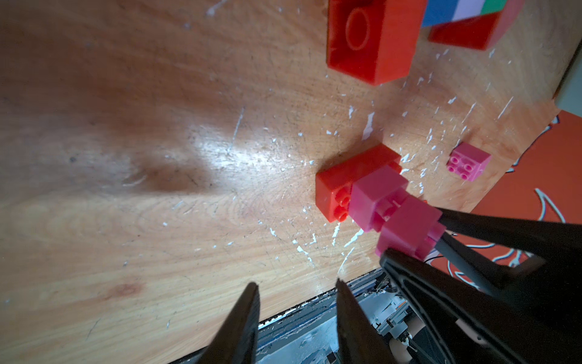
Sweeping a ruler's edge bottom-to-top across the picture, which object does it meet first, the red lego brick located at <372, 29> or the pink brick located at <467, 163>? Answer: the pink brick
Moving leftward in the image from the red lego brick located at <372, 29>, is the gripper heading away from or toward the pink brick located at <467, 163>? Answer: away from
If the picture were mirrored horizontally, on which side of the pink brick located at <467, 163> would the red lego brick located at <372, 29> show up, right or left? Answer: right
